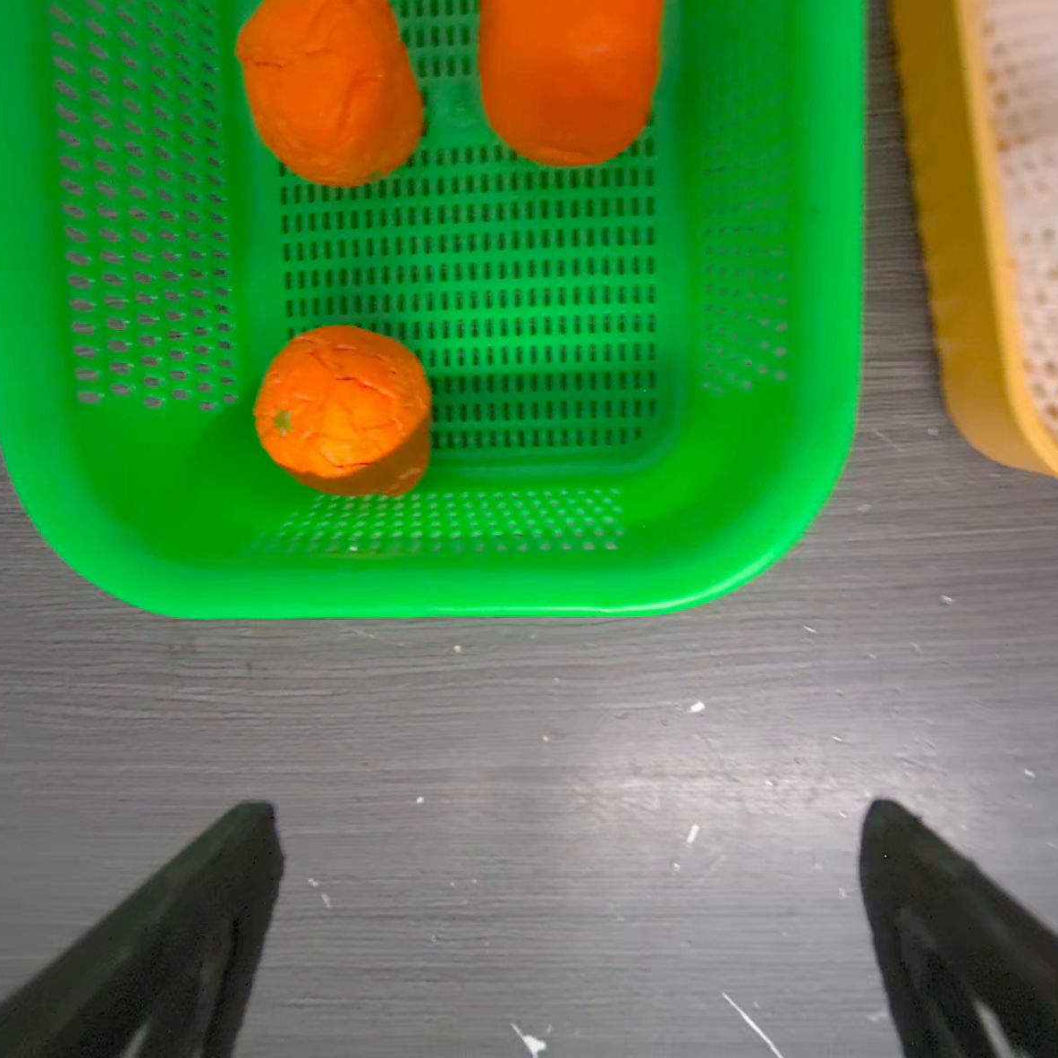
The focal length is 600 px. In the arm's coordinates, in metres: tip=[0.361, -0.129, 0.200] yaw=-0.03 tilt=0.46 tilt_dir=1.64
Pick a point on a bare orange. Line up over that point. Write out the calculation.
Bare orange: at (343, 400)
Going straight down, the gripper lands at: (572, 613)
Offset right in the picture ≈ -0.081 m
Offset up in the picture ≈ 0.084 m
Picture right, in the arm's axes = (cos(yaw), sin(yaw)) = (cos(-0.03), sin(-0.03)) = (1.000, -0.030)
Picture up, in the arm's axes = (-sin(yaw), cos(yaw)) = (0.030, 1.000)
Move = offset right × picture right + offset up × picture up = -0.081 × (1.000, -0.030) + 0.084 × (0.030, 1.000) = (-0.078, 0.086) m
Goal = tip + move = (0.361, -0.129) + (-0.078, 0.086) = (0.283, -0.043) m
Length of the move = √((-0.078)² + 0.086²) = 0.116 m
Lined up to begin with (within 0.02 m)? 0.116 ≥ 0.02, so no
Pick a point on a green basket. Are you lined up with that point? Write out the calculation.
Green basket: at (623, 310)
Going straight down, the gripper lands at: (572, 613)
Offset right in the picture ≈ 0.023 m
Offset up in the picture ≈ 0.127 m
Picture right, in the arm's axes = (cos(yaw), sin(yaw)) = (cos(-0.03), sin(-0.03)) = (1.000, -0.030)
Picture up, in the arm's axes = (-sin(yaw), cos(yaw)) = (0.030, 1.000)
Move = offset right × picture right + offset up × picture up = 0.023 × (1.000, -0.030) + 0.127 × (0.030, 1.000) = (0.027, 0.126) m
Goal = tip + move = (0.361, -0.129) + (0.027, 0.126) = (0.388, -0.003) m
Length of the move = √(0.027² + 0.126²) = 0.129 m
Lined up (within 0.02 m)? 0.129 ≥ 0.02, so no
